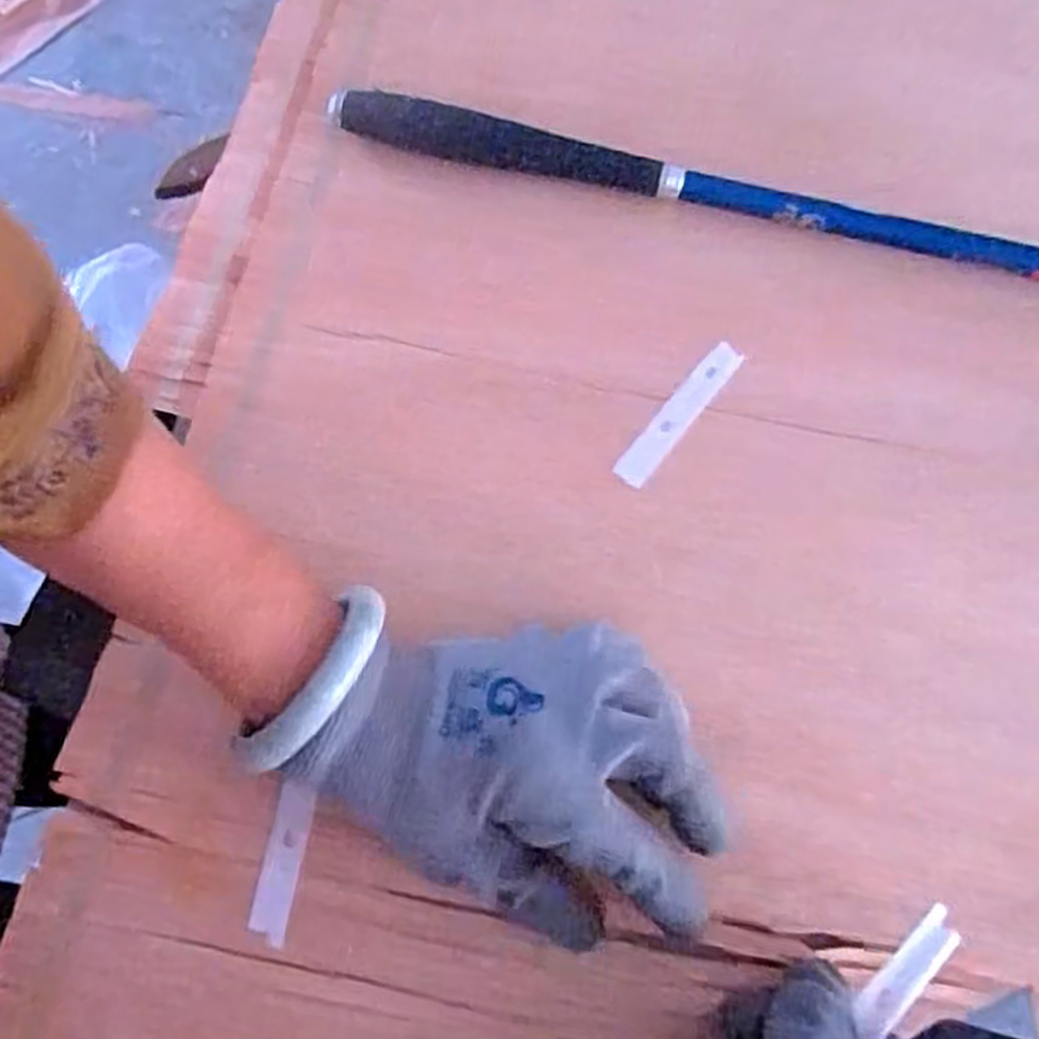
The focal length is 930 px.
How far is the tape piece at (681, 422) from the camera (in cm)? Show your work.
Edges: (735, 349), (622, 483)
Actual size ≈ 7.5 cm
Size in pixels = √((735 - 622)² + (483 - 349)²) = 175 px
Distance from the camera = focal length · actual size / size in pixels = 930 · 7.5 / 175 = 39.9 cm
